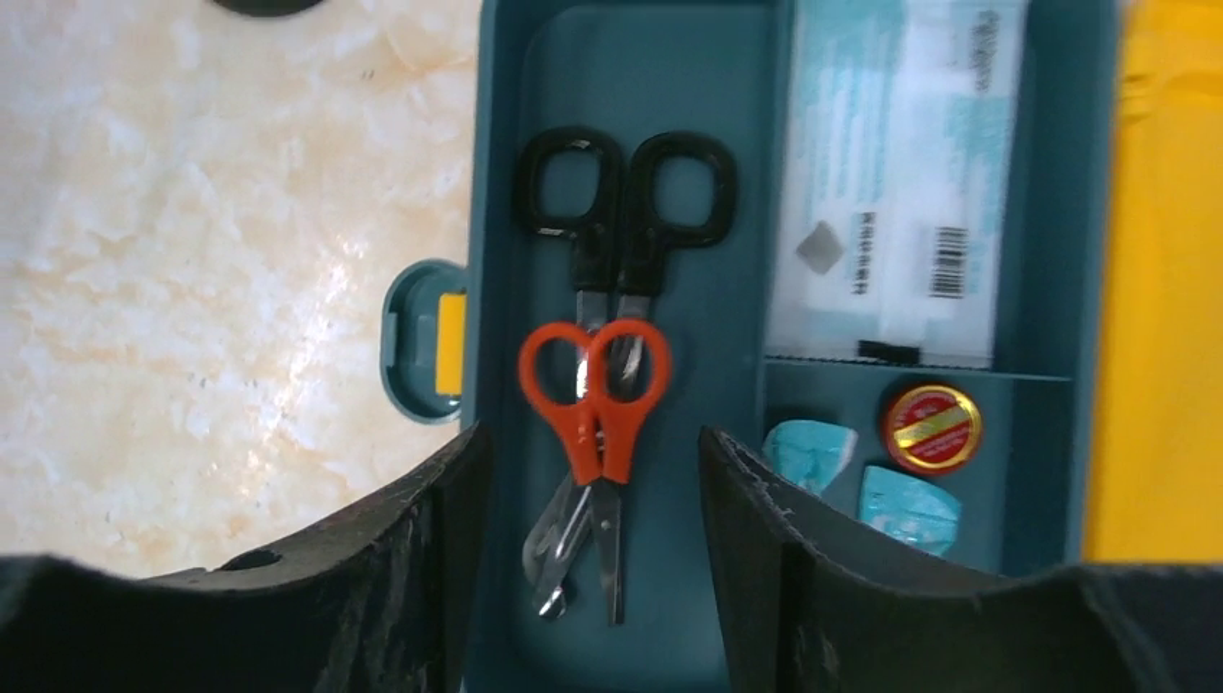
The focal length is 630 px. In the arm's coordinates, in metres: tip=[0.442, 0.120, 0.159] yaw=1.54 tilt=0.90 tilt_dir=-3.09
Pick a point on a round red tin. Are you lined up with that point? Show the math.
Round red tin: pixel (932, 428)
Going straight down, the gripper lands at: (604, 427)
Offset right in the image ≈ 0.090 m
Offset up in the image ≈ 0.001 m
Image right, in the arm's axes = (cos(yaw), sin(yaw)) = (cos(1.54), sin(1.54)) = (0.031, 1.000)
Image up, in the arm's axes = (-sin(yaw), cos(yaw)) = (-1.000, 0.031)
Move = offset right × image right + offset up × image up = 0.090 × (0.031, 1.000) + 0.001 × (-1.000, 0.031) = (0.002, 0.090) m
Target = tip + move = (0.442, 0.120) + (0.002, 0.090) = (0.444, 0.210) m
Distance to move = √(0.002² + 0.090²) = 0.090 m
Lined up (within 0.02 m)? 0.090 ≥ 0.02, so no
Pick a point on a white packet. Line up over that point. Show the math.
White packet: pixel (894, 173)
Going straight down, the gripper lands at: (604, 427)
Offset right in the image ≈ 0.079 m
Offset up in the image ≈ 0.070 m
Image right, in the arm's axes = (cos(yaw), sin(yaw)) = (cos(1.54), sin(1.54)) = (0.031, 1.000)
Image up, in the arm's axes = (-sin(yaw), cos(yaw)) = (-1.000, 0.031)
Move = offset right × image right + offset up × image up = 0.079 × (0.031, 1.000) + 0.070 × (-1.000, 0.031) = (-0.068, 0.081) m
Target = tip + move = (0.442, 0.120) + (-0.068, 0.081) = (0.374, 0.201) m
Distance to move = √((-0.068)² + 0.081²) = 0.106 m
Lined up before moving (within 0.02 m)? 0.106 ≥ 0.02, so no
